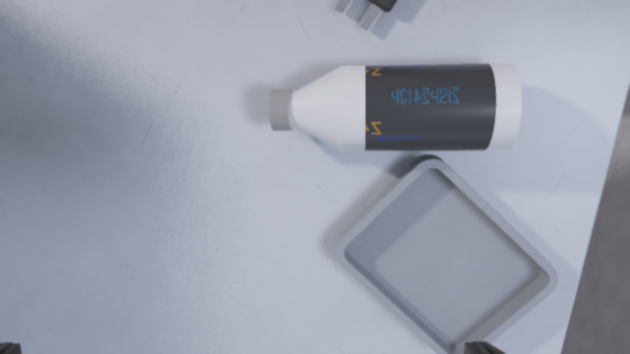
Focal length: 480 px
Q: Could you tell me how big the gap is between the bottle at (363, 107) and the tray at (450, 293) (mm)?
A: 8
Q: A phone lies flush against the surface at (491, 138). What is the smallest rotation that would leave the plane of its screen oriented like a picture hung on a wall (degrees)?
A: 52
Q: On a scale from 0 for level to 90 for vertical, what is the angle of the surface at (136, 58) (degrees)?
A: 0
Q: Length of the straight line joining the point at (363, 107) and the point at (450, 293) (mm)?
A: 173
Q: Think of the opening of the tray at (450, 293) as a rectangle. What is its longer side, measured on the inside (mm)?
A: 126
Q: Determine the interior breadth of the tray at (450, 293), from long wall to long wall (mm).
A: 97
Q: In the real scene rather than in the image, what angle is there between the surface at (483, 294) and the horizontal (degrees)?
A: 0
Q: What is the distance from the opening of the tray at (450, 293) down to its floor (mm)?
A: 17
